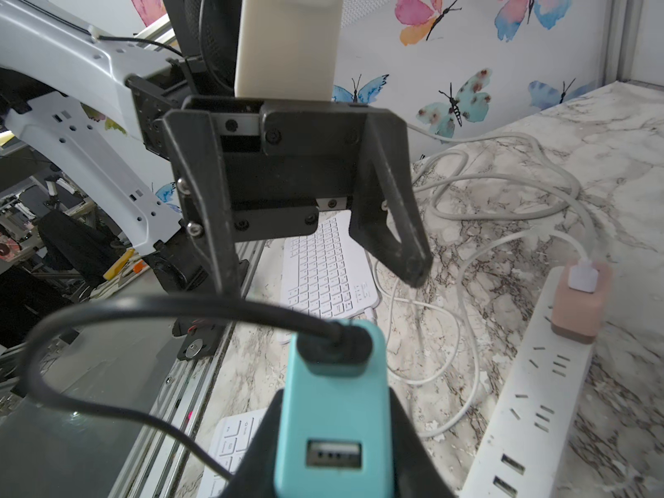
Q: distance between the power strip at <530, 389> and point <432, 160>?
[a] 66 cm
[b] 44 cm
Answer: b
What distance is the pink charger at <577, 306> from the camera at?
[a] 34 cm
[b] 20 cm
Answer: b
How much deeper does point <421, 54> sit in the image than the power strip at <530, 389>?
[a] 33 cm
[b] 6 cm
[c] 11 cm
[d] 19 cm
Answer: a
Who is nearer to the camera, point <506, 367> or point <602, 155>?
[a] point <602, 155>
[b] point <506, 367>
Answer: b
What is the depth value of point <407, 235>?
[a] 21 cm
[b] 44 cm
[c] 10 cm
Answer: c
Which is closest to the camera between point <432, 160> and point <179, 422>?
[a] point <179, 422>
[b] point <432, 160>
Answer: a
